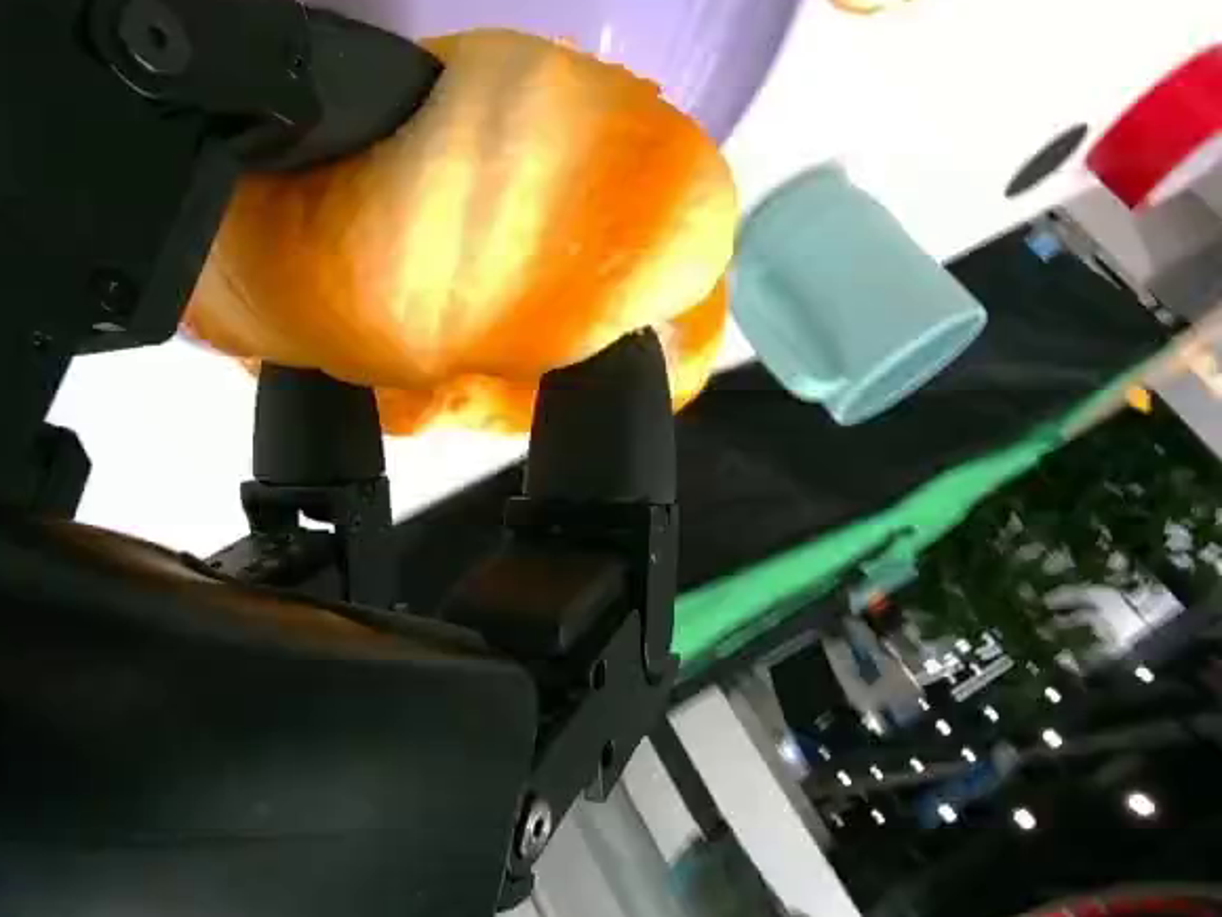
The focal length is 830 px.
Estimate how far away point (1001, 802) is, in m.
4.180
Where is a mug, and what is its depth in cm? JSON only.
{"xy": [854, 302], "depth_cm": 34.9}
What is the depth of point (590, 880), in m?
1.527
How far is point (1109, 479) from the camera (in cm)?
317.0
